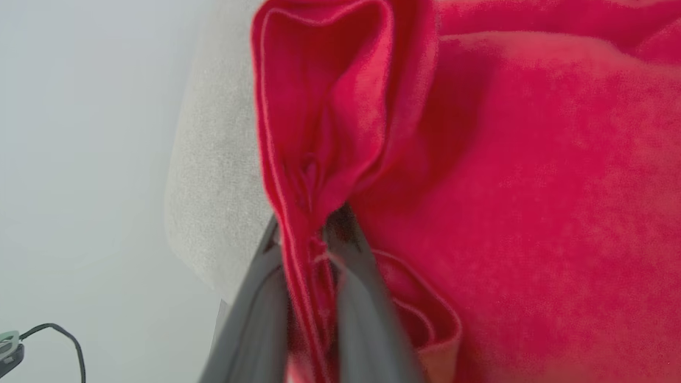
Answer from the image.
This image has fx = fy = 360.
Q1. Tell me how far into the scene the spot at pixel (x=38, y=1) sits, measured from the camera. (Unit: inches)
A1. Maybe 21.0 inches.

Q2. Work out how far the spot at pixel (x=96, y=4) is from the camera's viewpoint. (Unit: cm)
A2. Roughly 57.8 centimetres.

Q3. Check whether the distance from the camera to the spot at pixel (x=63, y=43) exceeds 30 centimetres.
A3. yes

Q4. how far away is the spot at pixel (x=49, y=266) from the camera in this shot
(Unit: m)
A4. Approximately 0.594 metres.

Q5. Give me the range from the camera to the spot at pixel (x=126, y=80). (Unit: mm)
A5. Around 622 millimetres.

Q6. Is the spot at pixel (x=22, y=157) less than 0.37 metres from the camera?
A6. no

